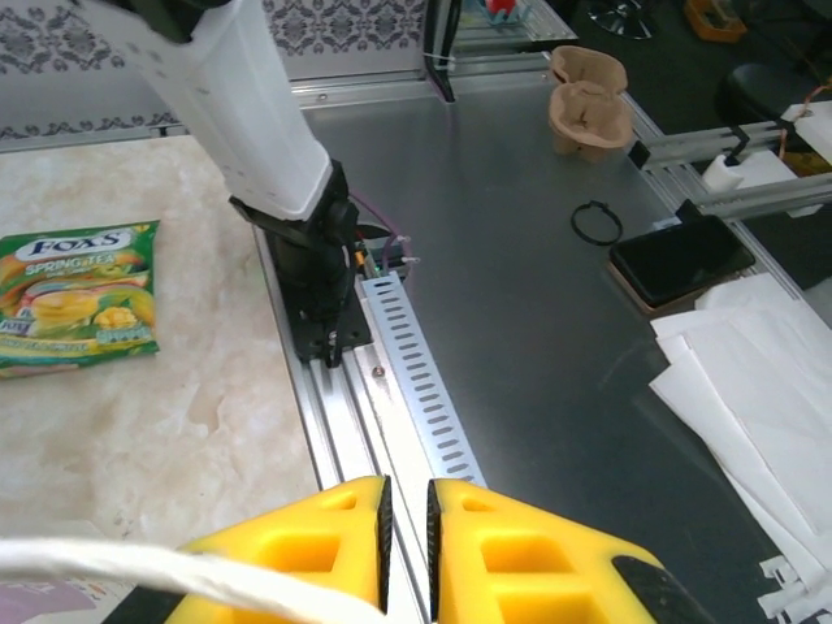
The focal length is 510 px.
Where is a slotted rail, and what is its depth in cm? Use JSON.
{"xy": [414, 377], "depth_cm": 46.6}
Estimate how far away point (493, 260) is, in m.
0.557
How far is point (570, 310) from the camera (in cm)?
53.4
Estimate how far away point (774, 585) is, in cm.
40.8
